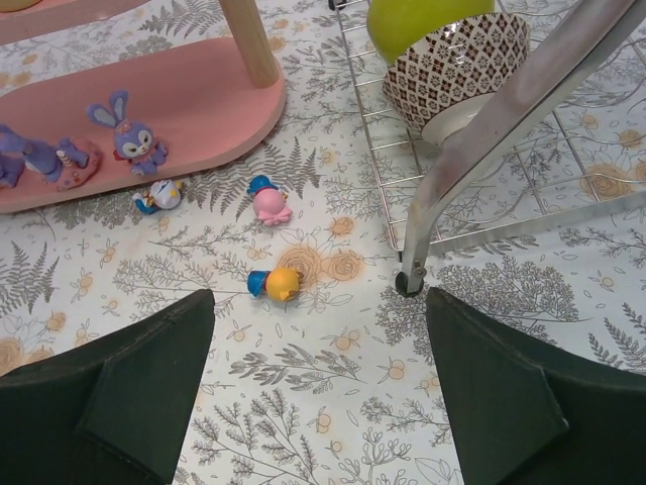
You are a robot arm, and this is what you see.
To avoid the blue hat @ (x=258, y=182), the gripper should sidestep right.
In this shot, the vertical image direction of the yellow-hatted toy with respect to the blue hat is down.
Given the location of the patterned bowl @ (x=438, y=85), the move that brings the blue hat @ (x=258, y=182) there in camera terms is 142 millimeters right, 52 millimeters up and 99 millimeters back.
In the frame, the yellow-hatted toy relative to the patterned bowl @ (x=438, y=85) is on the left.
